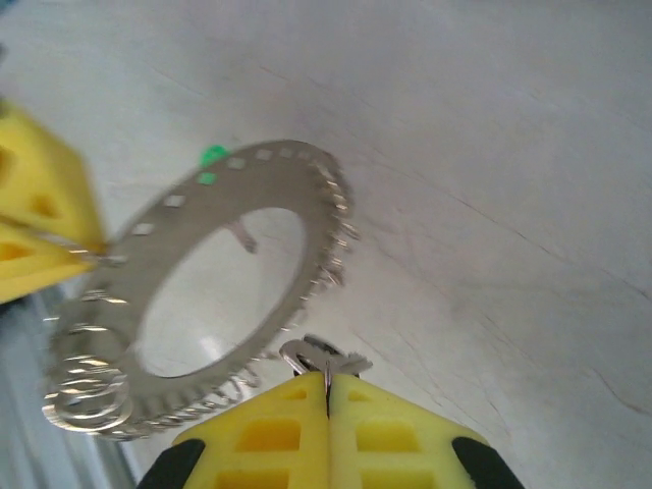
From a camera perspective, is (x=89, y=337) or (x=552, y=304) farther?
(x=552, y=304)

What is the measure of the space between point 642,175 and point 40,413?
403 mm

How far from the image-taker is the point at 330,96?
28.7 cm

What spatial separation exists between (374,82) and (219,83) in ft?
0.422

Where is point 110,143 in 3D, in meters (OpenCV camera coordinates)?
(-0.180, -0.088, 0.340)

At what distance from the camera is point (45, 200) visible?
0.314 feet

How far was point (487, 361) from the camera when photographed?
0.206m

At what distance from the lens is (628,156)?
0.710 feet

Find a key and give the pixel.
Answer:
(326,357)

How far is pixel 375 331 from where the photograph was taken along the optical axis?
227 millimetres

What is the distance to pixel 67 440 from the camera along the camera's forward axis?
262 mm

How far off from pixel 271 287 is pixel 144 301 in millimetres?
134

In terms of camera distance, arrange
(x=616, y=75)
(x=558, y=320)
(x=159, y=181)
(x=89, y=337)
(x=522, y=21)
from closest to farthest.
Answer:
(x=89, y=337) < (x=558, y=320) < (x=616, y=75) < (x=522, y=21) < (x=159, y=181)

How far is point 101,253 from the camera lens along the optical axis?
0.103m

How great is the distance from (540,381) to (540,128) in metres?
0.144

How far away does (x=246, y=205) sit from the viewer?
0.453 ft

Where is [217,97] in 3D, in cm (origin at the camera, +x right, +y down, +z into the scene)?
(-8.3, -11.9, 32.0)

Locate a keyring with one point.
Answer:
[295, 178]

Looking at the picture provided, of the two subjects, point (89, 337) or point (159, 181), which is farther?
point (159, 181)
